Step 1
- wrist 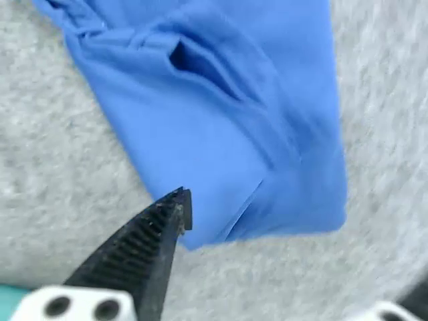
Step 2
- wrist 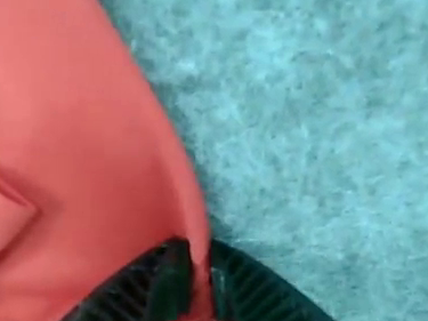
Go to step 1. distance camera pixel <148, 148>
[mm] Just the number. 179
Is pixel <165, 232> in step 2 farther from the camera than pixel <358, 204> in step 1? no
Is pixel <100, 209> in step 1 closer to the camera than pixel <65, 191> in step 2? no
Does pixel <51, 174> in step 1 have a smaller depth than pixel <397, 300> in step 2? no
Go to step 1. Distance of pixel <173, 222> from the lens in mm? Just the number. 113
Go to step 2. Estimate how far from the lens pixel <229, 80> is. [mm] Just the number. 107
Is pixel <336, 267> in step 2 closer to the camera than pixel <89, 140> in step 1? yes
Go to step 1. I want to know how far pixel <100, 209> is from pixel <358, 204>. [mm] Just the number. 187
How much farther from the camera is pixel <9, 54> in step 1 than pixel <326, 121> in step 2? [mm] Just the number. 50
